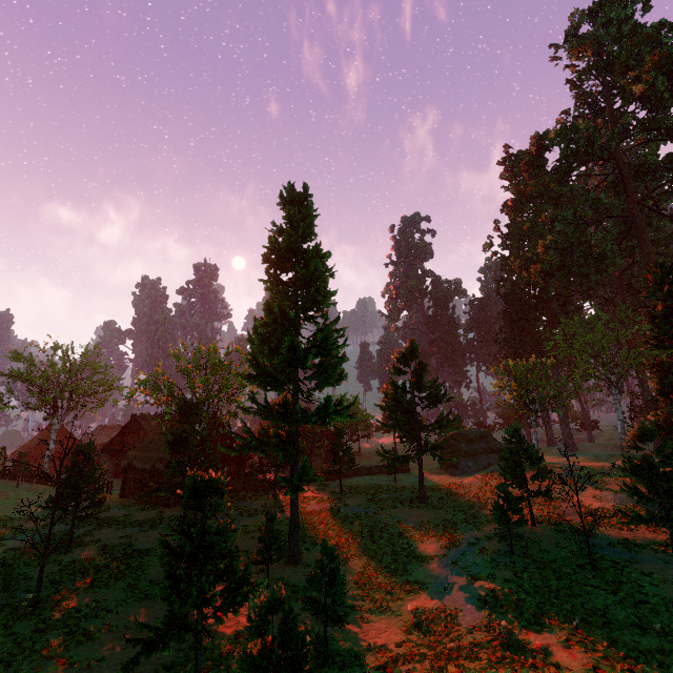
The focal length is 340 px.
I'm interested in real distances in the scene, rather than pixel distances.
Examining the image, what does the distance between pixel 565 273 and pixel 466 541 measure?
3288 centimetres

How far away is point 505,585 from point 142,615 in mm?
15954

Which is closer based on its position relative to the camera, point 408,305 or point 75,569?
point 75,569

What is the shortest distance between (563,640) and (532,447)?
11986 millimetres

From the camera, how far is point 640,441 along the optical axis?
16.7 meters

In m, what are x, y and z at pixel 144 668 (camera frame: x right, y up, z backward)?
(-6.32, -10.93, -11.09)

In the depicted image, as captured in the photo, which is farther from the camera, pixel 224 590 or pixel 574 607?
pixel 574 607

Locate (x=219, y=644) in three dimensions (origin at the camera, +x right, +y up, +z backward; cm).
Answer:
(-435, -1142, -1249)

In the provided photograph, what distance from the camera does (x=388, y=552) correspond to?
21.4 metres

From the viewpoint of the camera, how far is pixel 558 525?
20.6 metres

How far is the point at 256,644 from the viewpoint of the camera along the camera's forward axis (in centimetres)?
1255

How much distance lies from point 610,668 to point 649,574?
7288 mm

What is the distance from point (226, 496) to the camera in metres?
31.5

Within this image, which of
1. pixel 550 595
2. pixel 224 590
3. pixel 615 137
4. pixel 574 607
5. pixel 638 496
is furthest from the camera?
pixel 615 137

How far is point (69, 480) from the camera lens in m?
20.6

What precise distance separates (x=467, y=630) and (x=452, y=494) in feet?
59.9

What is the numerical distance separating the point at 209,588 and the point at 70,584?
12109 mm

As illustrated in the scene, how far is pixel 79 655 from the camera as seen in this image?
37.8 feet

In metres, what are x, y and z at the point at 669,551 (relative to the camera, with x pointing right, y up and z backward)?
(16.44, -10.62, -16.62)

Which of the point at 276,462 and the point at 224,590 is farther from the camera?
the point at 276,462

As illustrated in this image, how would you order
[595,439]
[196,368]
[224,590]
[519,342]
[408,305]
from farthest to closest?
[408,305]
[595,439]
[519,342]
[196,368]
[224,590]

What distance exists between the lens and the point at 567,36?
44750 mm

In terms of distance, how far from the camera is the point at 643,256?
33719mm
